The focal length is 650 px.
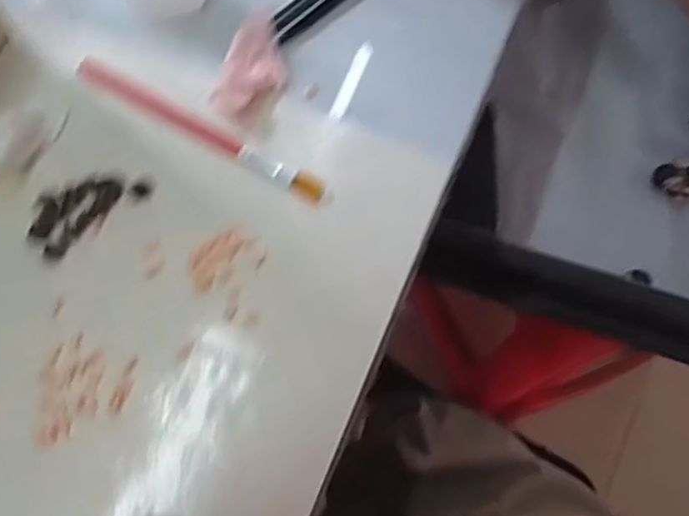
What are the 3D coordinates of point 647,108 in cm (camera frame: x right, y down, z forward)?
(29.7, -14.6, 65.5)

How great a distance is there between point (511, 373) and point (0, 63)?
68.8 centimetres

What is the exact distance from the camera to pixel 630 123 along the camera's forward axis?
65.5 cm

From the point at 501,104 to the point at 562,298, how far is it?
0.208 meters

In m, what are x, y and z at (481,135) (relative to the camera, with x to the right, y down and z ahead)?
(0.132, -0.118, 0.643)

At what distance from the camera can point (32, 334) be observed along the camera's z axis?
0.300 metres

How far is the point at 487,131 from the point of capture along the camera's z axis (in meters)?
0.644

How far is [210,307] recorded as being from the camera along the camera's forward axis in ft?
1.009

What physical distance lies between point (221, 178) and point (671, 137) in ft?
1.673

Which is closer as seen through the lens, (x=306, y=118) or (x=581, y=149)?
(x=306, y=118)

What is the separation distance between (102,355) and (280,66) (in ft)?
0.562

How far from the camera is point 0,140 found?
0.310 meters

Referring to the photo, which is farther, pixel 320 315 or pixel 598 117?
pixel 598 117

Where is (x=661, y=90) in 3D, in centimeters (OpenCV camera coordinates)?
(30.8, -16.2, 65.0)

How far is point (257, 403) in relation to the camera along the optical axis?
29.4 centimetres

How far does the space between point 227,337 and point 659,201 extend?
50.3 cm

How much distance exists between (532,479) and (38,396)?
318mm

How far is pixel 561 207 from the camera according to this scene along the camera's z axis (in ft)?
2.115

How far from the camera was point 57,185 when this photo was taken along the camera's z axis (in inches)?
12.65

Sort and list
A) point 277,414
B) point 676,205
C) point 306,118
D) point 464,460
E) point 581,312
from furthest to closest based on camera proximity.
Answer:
point 676,205
point 581,312
point 464,460
point 306,118
point 277,414

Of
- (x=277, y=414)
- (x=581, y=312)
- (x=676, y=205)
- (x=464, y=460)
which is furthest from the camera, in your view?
(x=676, y=205)

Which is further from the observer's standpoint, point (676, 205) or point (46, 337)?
point (676, 205)

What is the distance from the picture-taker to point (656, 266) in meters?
0.629
